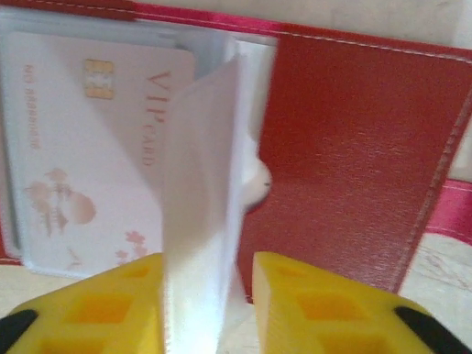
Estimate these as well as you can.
Question: To set a cup down as far from the pale pink credit card at pixel (83,160) as possible, which side of the image should it go on, left or right?
Answer: Right.

Question: Which way should the card holder at pixel (349,153) slide to get closer to the centre of the photo, left or right?
Answer: Left.

Question: Would cropping away the right half of the photo leave the part of the card holder at pixel (349,153) in it?
Answer: No.

Question: Bucketing x into two bins where bin 0 is the left half, which does the pale pink credit card at pixel (83,160) fall in, column 1 or column 0?
Answer: Column 0.

